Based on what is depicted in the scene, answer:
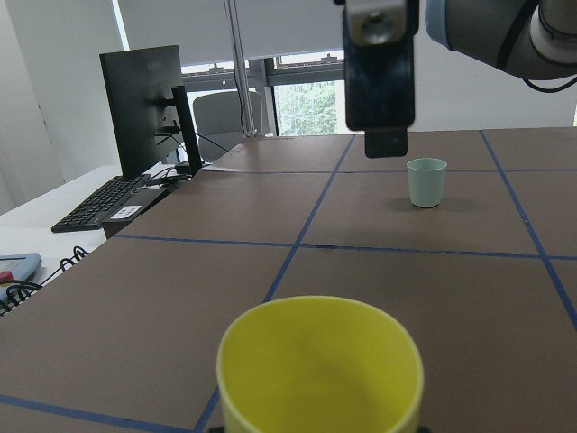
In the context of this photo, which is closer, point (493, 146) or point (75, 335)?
point (75, 335)

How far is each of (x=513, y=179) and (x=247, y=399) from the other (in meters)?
0.95

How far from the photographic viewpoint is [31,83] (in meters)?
2.07

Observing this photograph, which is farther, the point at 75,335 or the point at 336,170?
the point at 336,170

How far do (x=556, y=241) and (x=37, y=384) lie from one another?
78.5 centimetres

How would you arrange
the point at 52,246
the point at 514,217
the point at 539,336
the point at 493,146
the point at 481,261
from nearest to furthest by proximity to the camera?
the point at 539,336, the point at 481,261, the point at 514,217, the point at 52,246, the point at 493,146

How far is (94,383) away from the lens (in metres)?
0.50

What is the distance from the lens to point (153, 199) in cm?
115.9

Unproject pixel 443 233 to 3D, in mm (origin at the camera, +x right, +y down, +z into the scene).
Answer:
(277, 27, 750)

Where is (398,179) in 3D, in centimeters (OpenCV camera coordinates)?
(26.5, -9.2, 101.2)

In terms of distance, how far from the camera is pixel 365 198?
0.93 metres

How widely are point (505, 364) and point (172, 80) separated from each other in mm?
1262

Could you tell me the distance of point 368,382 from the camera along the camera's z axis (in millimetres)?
171

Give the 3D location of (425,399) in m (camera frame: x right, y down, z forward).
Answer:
(0.142, 0.188, 0.433)

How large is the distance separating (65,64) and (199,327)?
7.354 feet

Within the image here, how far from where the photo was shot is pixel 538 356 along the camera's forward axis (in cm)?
47.0

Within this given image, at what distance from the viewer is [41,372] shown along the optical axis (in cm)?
52.4

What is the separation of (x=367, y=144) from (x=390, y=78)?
0.10 m

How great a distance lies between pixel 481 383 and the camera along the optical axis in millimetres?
444

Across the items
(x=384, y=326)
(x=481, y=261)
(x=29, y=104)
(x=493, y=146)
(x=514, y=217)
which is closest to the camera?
(x=384, y=326)

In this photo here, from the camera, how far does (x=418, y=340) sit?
51.1 centimetres

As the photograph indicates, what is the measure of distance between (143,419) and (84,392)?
0.312ft
